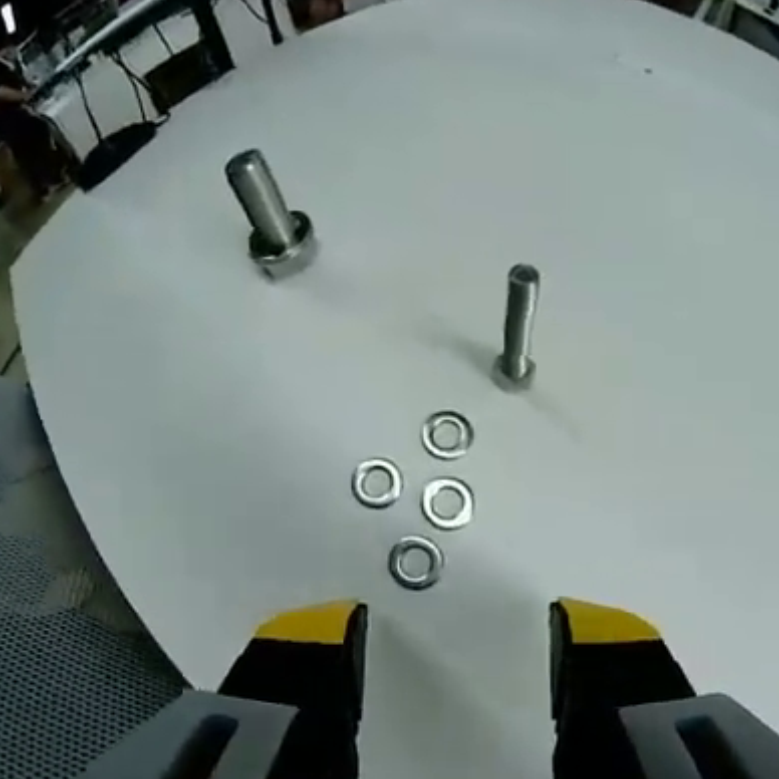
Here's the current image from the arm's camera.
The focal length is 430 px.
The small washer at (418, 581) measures 0.8 inches across.
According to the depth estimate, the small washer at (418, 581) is 5.7 inches from the camera.
